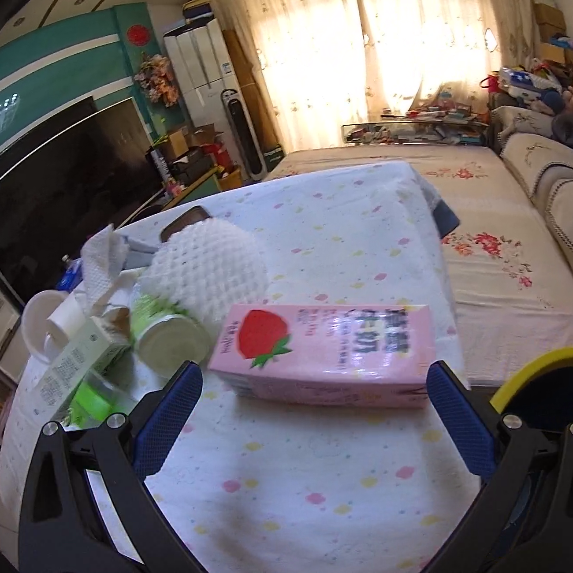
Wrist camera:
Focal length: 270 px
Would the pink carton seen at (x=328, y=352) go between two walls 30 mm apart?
No.
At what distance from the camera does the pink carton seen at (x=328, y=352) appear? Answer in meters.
0.135 m.
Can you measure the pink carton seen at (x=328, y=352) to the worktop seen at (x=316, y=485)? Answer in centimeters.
7.7 cm.
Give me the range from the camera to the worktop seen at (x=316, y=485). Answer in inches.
4.7 in.
